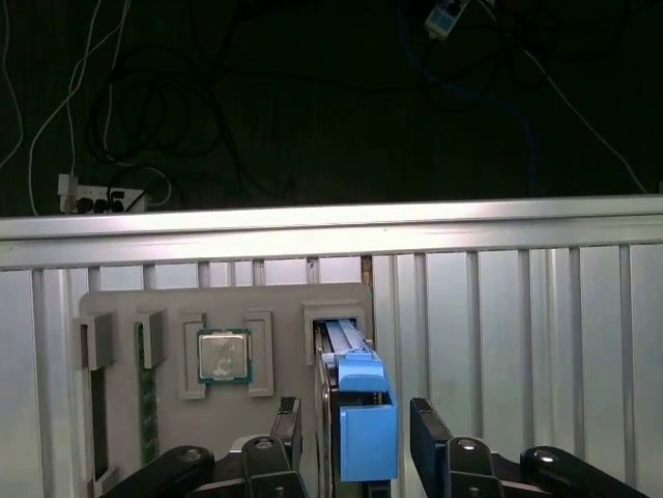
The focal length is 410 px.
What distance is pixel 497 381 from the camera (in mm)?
307

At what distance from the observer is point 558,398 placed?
0.309m

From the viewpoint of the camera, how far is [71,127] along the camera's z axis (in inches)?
43.87

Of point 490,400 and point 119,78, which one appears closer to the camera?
point 490,400

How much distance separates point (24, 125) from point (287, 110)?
0.726m

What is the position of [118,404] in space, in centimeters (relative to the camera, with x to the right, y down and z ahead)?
(-15.1, 10.6, 28.8)

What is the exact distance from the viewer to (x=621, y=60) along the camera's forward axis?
1.145 metres

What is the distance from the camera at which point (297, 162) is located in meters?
1.119

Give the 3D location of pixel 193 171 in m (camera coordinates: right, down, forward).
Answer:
(-0.378, -0.226, 1.117)

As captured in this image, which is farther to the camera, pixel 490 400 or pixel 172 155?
pixel 172 155

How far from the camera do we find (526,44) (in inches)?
44.48

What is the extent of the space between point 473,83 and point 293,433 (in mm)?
1207

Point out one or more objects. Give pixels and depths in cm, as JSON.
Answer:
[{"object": "square processor chip", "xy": [224, 356], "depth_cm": 27.9}, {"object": "matte grey holder tray", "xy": [124, 309], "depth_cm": 28.7}, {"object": "disk", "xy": [364, 416], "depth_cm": 14.4}, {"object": "ribbed metal table", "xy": [517, 311], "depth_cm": 30.7}]

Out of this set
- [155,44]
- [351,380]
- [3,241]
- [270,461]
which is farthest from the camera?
[155,44]

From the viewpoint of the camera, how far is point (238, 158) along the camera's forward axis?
111.6 cm

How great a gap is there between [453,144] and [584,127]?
38.3 centimetres

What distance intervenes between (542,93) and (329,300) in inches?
44.86

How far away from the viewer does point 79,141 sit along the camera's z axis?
1115 millimetres
